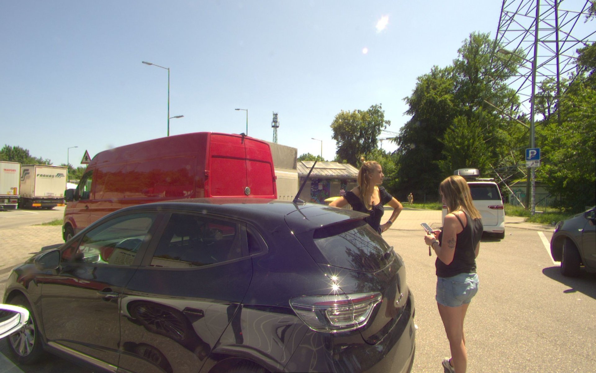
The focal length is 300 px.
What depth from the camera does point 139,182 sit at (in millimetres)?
6016

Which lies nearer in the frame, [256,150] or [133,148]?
[256,150]

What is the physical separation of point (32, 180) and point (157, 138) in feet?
99.0

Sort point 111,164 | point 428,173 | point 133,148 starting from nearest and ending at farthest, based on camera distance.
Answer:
point 133,148
point 111,164
point 428,173

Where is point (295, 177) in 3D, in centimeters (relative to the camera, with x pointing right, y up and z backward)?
(-9, 45, -946)

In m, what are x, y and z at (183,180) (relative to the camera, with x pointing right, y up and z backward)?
(-1.94, 0.20, -5.16)

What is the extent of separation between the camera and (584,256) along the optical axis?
204 inches

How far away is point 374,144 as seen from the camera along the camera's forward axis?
65353 millimetres

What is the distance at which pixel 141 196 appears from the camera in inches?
233

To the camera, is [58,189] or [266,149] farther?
[58,189]

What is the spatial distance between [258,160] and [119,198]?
313 cm

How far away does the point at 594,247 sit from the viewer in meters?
4.91

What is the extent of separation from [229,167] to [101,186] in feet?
12.5

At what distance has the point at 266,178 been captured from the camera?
19.6 ft

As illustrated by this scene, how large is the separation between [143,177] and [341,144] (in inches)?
2494

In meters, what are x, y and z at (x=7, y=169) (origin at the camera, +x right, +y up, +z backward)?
(-23.73, 1.80, -24.85)

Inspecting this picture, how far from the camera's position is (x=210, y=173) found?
195 inches

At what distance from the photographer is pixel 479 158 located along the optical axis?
108 feet

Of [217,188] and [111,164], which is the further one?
[111,164]

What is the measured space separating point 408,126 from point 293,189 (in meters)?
48.5

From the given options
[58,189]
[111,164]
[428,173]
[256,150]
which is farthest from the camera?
[428,173]

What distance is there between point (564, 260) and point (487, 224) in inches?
209

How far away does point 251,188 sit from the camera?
5.64 meters
